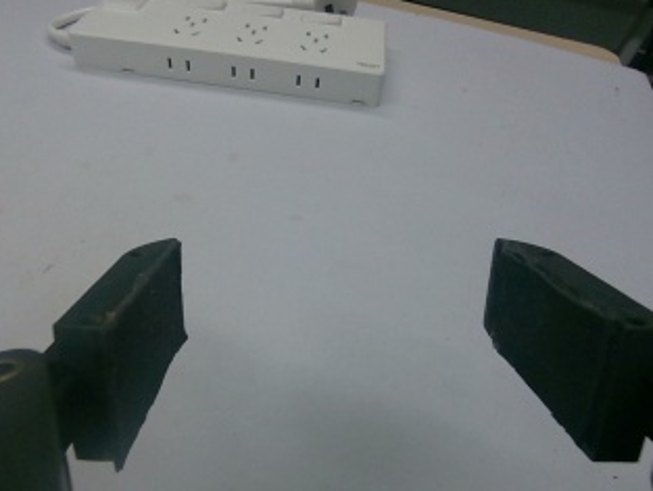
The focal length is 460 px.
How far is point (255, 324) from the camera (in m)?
0.183
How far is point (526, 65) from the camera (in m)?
0.366
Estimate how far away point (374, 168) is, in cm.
25.8
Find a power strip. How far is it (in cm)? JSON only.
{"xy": [209, 40], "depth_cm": 30.3}
